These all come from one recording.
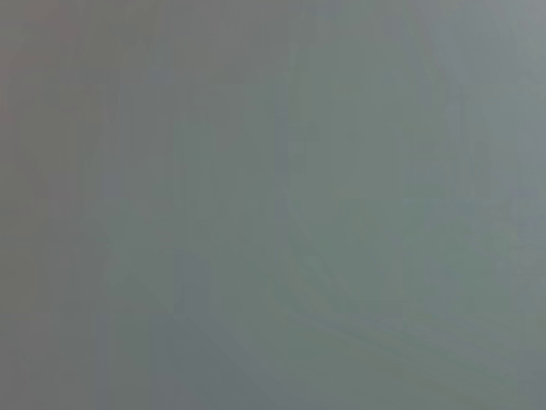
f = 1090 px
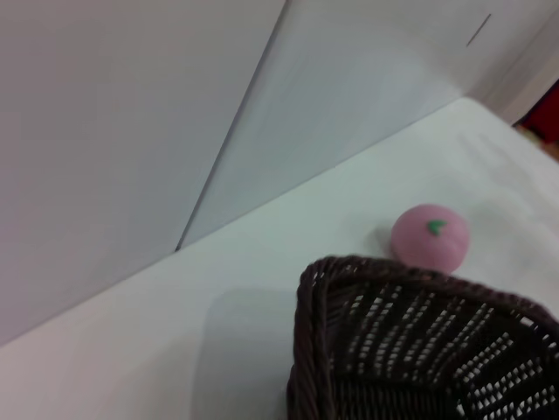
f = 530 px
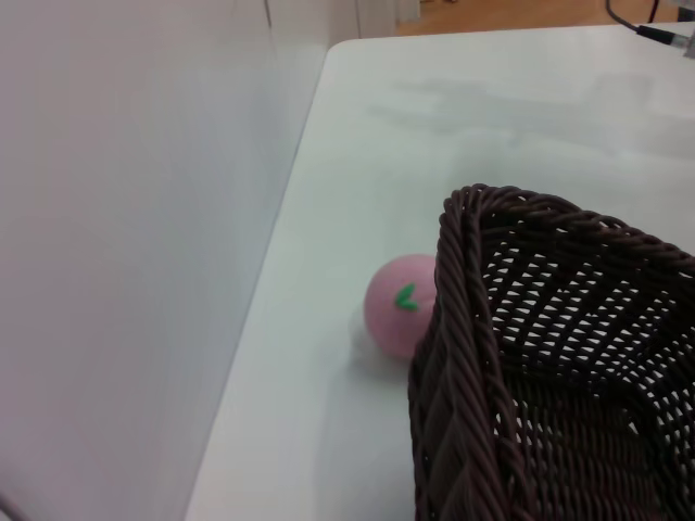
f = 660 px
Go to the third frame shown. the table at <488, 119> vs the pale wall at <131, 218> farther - The table.
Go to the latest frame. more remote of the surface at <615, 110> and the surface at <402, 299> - The surface at <615, 110>.
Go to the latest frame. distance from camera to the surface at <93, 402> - 27.3 centimeters.
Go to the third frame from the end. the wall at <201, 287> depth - 30.8 centimeters.
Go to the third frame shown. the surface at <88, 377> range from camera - 26.9 centimeters.
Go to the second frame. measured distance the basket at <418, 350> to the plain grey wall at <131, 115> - 25.0 centimeters.
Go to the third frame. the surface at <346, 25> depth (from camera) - 83.5 centimeters.
